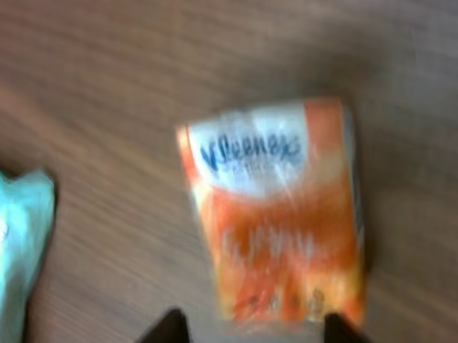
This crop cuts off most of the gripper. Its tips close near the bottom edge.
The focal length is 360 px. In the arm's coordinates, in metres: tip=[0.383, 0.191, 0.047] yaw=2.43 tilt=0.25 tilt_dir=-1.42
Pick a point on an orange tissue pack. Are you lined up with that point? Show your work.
Orange tissue pack: pixel (266, 154)
Where the gripper would land: (278, 284)
Offset right in the picture ≈ -0.005 m
Offset up in the picture ≈ 0.042 m
Picture right, in the arm's axes = (cos(yaw), sin(yaw)) = (cos(2.43), sin(2.43)) = (-0.757, 0.653)
Picture up, in the arm's axes = (-sin(yaw), cos(yaw)) = (-0.653, -0.757)
Move = offset right × picture right + offset up × picture up = -0.005 × (-0.757, 0.653) + 0.042 × (-0.653, -0.757) = (-0.024, -0.035) m
New position = tip + move = (0.383, 0.191) + (-0.024, -0.035) = (0.359, 0.156) m
Length of the move = √((-0.024)² + (-0.035)²) = 0.042 m
Lined up (within 0.02 m)? 0.042 ≥ 0.02, so no
